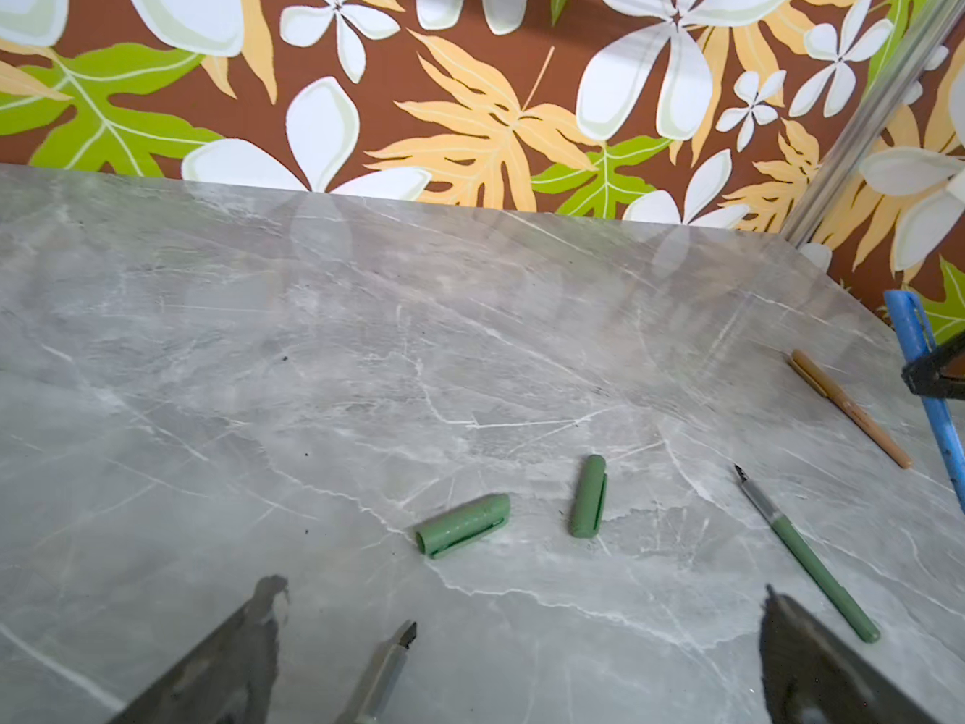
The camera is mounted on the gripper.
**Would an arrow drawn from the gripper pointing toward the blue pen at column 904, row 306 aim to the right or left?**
right

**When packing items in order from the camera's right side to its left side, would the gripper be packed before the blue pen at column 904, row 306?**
no

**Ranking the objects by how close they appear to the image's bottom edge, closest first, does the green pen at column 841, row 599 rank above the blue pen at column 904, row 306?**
yes

